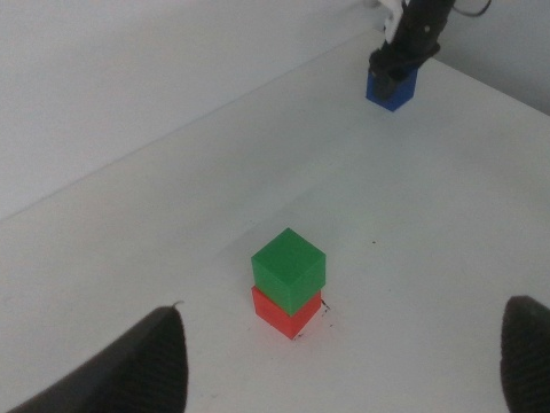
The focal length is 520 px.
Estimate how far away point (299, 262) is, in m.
0.469
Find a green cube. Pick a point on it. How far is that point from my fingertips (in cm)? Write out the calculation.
Where the fingertips would meet: pixel (348, 333), depth ≈ 11.9 cm
Green cube: pixel (289, 263), depth ≈ 46.9 cm
Forward = object depth - fingertip depth = 46.9 - 11.9 = 35.0 cm
Right of the fingertips ≈ -4.3 cm
Down from the fingertips ≈ 2.0 cm
Distance = sqrt(forward^2 + right^2 + down^2) = sqrt(35.0^2 + (-4.3)^2 + 2.0^2) = 35.3 cm
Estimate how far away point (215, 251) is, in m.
0.608
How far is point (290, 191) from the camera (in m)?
0.666
